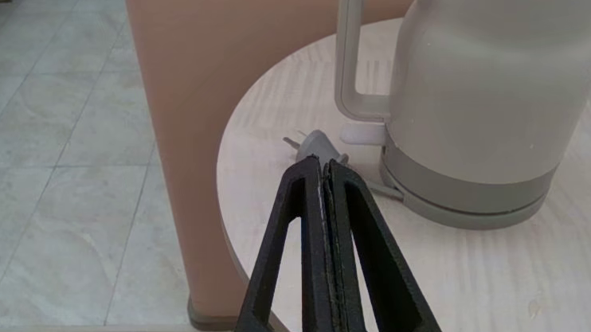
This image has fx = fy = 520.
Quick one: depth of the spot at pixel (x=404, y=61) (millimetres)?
It's roughly 391 mm from the lens.

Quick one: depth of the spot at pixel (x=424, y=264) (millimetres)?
It's roughly 385 mm from the lens.

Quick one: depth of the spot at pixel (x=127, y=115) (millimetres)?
It's roughly 1849 mm from the lens.

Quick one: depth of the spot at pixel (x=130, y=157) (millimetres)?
It's roughly 1666 mm from the lens.

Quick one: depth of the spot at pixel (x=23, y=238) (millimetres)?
It's roughly 1395 mm from the lens.

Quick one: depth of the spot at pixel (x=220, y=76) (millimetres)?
It's roughly 787 mm from the lens.

